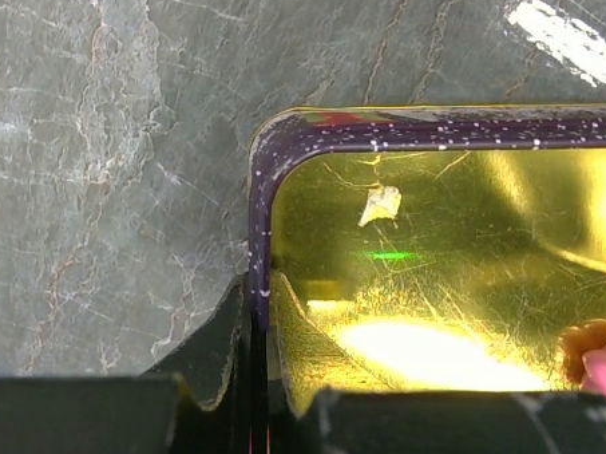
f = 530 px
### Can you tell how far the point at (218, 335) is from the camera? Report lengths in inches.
3.8 in.

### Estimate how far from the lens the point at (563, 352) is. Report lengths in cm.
18.3 cm.

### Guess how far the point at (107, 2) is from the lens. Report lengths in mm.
185 mm.

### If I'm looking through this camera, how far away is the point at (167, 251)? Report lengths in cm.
21.0 cm.

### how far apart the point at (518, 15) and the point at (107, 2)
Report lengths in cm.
14.1 cm.

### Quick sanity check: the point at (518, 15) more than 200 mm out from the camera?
No.

